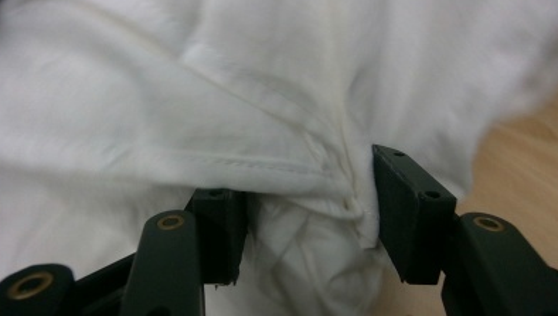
> Measured from the camera, is the spot at pixel (47, 33) farther than the spot at pixel (319, 199)?
yes
> Can you tell how far the spot at pixel (292, 275) is from the camera in cm?
9.5 centimetres from the camera.
> The spot at pixel (47, 33) is how far from the spot at pixel (469, 26) in cm?
20.0 centimetres or so.
> Of the spot at pixel (303, 295) and the spot at pixel (469, 26), which lies nearer to the camera?
The spot at pixel (303, 295), by the look of it.
